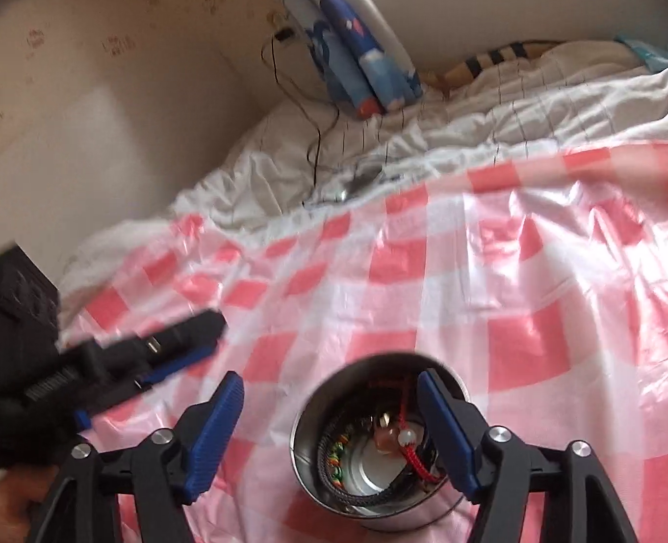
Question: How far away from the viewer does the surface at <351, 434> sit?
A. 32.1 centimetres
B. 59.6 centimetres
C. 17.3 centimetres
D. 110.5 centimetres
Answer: C.

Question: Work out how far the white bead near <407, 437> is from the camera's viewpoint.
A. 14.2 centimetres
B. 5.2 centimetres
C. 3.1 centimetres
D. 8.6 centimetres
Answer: A.

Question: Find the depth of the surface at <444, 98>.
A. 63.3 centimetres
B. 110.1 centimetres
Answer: A.

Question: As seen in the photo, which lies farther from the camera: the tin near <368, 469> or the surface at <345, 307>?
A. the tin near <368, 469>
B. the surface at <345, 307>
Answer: B.

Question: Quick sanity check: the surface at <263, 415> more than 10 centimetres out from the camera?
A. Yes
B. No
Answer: A.

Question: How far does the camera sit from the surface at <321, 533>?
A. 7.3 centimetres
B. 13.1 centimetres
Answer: B.

